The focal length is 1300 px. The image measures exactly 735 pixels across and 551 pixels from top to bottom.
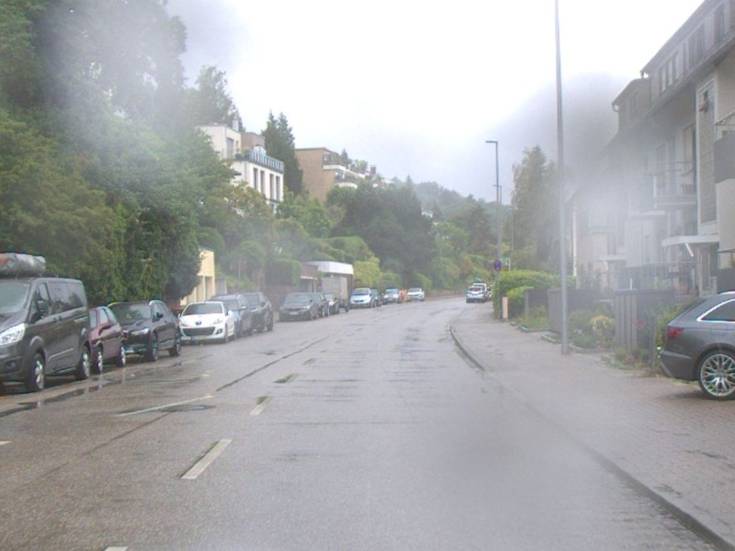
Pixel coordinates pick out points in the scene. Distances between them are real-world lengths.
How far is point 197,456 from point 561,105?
1910 centimetres

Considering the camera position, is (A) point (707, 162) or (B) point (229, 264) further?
(B) point (229, 264)

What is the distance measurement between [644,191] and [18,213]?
1877 centimetres

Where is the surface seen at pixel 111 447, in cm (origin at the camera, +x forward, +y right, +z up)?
(1403, -276, -177)

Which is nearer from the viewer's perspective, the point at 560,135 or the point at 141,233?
the point at 560,135

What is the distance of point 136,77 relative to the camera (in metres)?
72.1

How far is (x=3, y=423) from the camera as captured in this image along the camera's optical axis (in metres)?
21.5

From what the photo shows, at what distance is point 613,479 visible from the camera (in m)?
11.6

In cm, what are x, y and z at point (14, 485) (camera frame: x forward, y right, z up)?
(1127, -305, -174)

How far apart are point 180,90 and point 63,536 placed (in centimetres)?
6503

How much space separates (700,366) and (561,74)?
1453 centimetres

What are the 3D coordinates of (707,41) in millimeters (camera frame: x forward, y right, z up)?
(38348, 10099, 6640)

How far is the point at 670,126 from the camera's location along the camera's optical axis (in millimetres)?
42379

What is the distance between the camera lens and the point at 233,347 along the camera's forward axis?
47.1 metres

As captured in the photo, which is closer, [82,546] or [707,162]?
[82,546]

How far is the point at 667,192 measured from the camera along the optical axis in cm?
4332

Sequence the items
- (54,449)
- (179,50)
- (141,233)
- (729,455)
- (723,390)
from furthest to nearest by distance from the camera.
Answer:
(179,50), (141,233), (723,390), (54,449), (729,455)

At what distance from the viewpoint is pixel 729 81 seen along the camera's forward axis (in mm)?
32559

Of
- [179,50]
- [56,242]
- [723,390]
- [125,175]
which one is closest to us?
[723,390]

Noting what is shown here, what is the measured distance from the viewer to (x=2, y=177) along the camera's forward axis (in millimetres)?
33646

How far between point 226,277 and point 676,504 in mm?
70082

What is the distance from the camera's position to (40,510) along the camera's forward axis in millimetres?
9821

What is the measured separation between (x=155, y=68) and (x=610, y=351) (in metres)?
47.6
